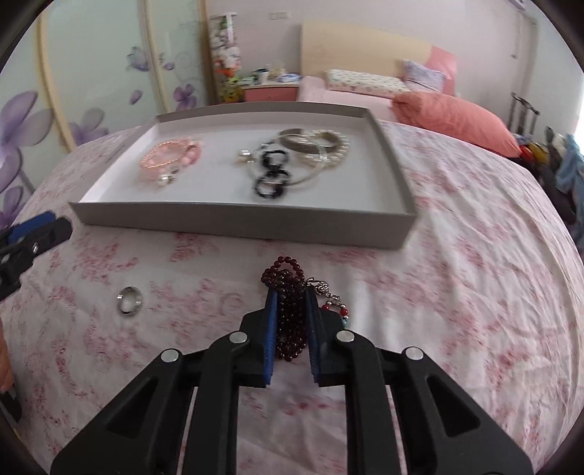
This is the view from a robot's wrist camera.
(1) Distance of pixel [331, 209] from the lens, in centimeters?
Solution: 12.5
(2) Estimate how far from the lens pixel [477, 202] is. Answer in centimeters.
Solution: 18.5
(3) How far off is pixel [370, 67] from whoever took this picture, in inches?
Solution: 57.8
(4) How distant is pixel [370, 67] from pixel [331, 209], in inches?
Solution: 82.9
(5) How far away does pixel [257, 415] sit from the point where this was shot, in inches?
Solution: 3.4
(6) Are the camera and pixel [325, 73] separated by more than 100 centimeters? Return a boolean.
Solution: True
